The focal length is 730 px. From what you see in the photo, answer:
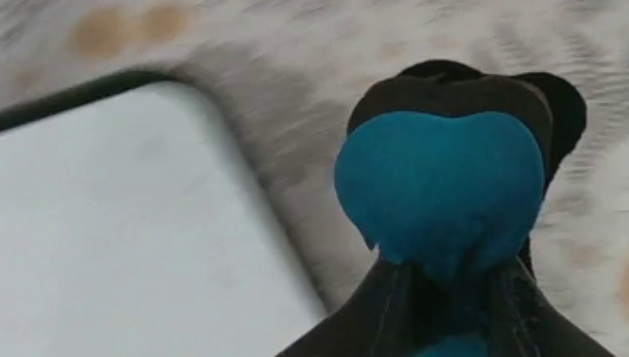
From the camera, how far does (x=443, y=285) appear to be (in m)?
0.13

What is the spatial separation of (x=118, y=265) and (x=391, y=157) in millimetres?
188

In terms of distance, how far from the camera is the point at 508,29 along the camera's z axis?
0.41 metres

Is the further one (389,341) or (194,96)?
(194,96)

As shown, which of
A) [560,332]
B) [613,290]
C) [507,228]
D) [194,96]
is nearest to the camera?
[560,332]

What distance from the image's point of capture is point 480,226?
12.4cm

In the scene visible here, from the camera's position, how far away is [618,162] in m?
0.37

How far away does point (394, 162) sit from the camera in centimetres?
12.3

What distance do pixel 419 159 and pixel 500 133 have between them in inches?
0.56

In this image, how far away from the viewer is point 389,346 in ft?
0.31

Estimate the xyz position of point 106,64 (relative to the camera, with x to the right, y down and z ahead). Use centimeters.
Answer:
(-12.3, -6.9, 47.5)

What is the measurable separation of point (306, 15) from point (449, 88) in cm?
33.5

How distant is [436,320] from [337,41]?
0.32 meters

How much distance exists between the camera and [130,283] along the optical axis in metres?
0.29

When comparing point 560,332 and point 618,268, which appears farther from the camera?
point 618,268

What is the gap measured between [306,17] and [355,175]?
0.34m

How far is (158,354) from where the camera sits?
31.4 cm

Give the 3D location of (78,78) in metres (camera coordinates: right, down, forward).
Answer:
(-0.140, -0.061, 0.478)

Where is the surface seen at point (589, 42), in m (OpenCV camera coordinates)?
(0.154, -0.077, 0.390)

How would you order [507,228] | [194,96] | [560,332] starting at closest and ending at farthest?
[560,332]
[507,228]
[194,96]

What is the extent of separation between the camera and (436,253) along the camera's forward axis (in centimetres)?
12.8

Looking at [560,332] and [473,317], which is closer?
[560,332]

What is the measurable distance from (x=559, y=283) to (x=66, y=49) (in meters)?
0.33
